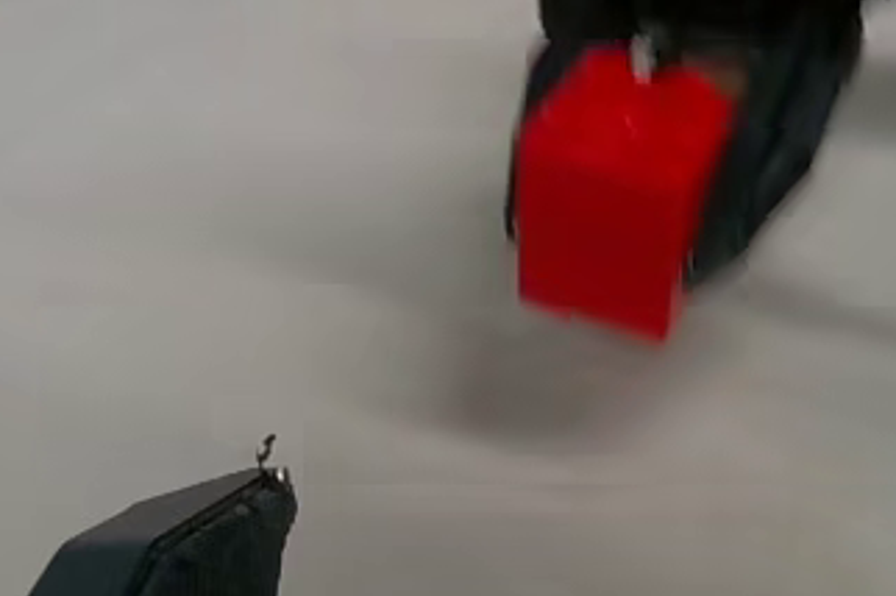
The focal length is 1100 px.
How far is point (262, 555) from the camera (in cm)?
9.3
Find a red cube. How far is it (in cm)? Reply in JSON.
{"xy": [616, 160], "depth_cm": 18.4}
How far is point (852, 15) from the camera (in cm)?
22.1
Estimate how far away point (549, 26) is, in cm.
23.7
